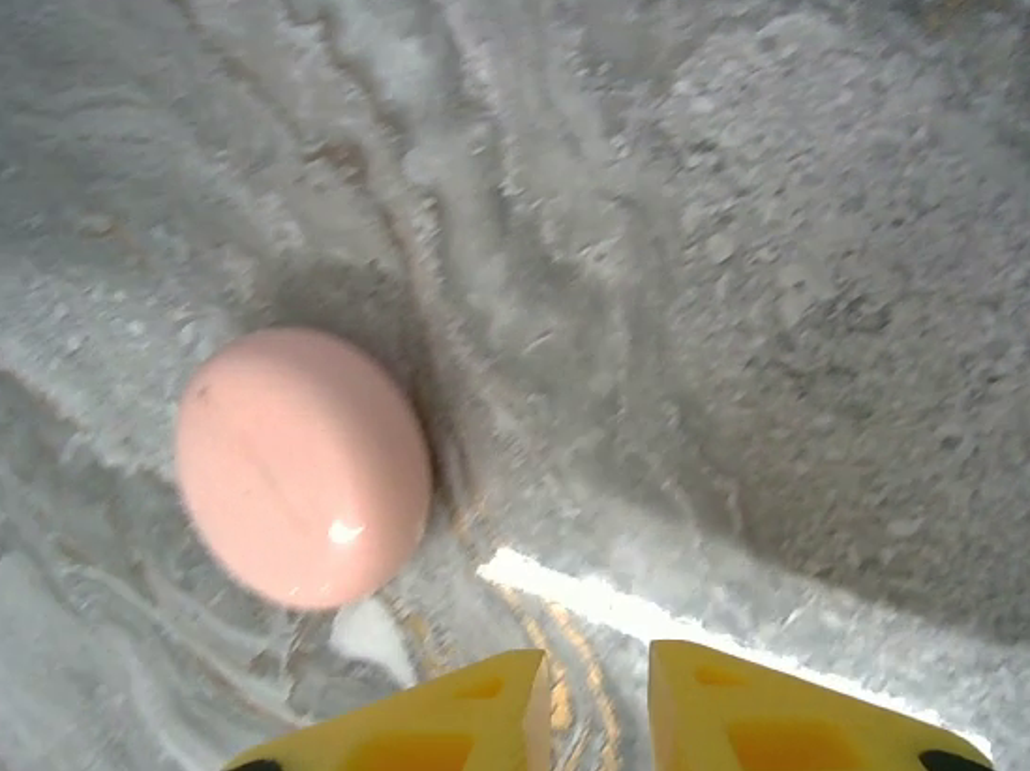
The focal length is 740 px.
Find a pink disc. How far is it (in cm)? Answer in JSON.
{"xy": [301, 456], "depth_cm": 11.6}
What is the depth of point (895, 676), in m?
0.105
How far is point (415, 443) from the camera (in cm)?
12.5
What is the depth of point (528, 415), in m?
0.120
